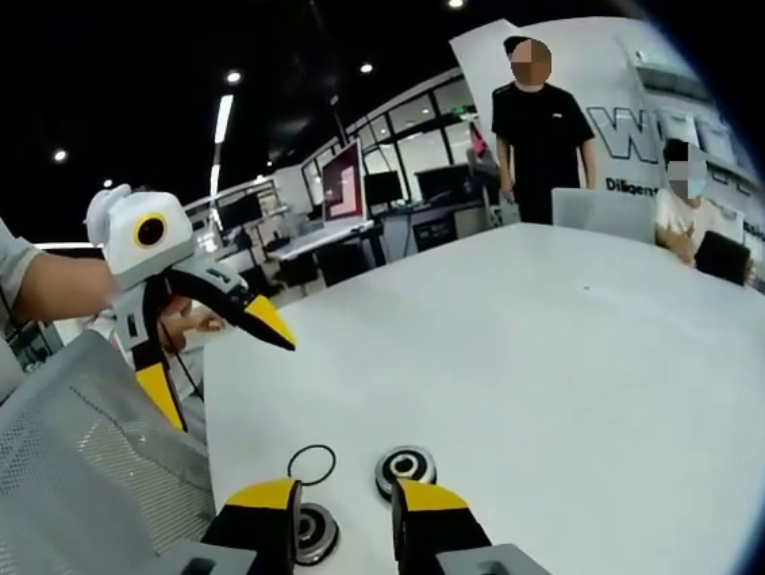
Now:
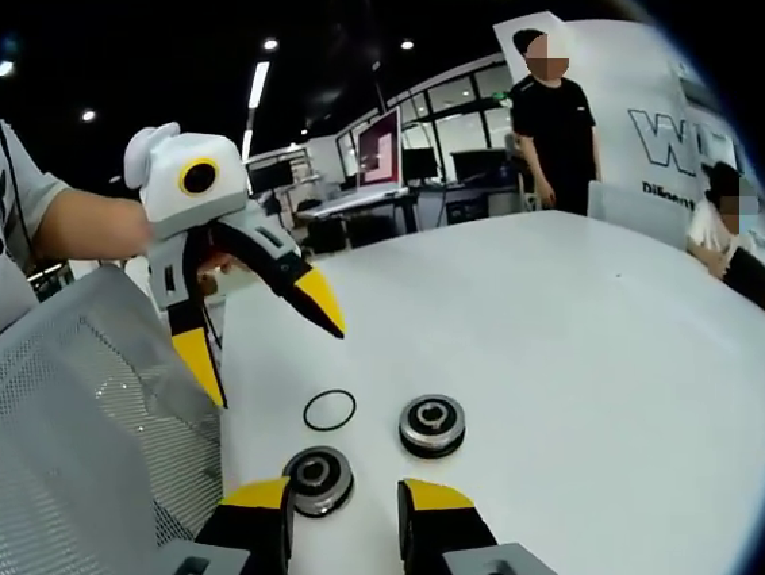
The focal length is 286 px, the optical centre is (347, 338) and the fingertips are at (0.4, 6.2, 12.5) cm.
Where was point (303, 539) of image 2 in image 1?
out of view
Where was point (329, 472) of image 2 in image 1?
[315, 527]
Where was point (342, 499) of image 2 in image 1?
[331, 548]
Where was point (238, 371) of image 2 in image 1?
[221, 425]
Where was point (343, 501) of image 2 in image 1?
[332, 549]
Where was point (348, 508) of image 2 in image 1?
[336, 554]
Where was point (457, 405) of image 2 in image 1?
[427, 453]
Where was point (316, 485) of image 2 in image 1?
[306, 538]
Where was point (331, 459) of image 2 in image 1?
[316, 515]
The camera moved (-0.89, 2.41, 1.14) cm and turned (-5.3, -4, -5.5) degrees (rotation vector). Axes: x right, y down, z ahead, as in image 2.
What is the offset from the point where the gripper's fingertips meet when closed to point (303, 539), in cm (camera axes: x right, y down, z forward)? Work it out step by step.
Same point in image 1: out of view, so can't triangulate
Depth by eye ~ 13.1 cm
Right of the camera ~ -2.5 cm
Down from the camera ~ 11.3 cm
From the fingertips = (right, down, depth) - fingertips = (-2.5, 11.3, 13.1) - (0.4, 6.2, 12.5) = (-2.9, 5.1, 0.6) cm
Would closing now pinch that exact spot? no
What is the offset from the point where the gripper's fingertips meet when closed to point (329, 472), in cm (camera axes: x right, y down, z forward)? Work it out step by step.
Same point in image 1: (315, 527)
Lens distortion: too large to triangulate
Depth by eye ~ 14.8 cm
Right of the camera ~ -1.0 cm
Down from the camera ~ 7.5 cm
From the fingertips = (right, down, depth) - fingertips = (-1.0, 7.5, 14.8) - (0.4, 6.2, 12.5) = (-1.4, 1.3, 2.3) cm
Would closing now pinch that exact spot? no
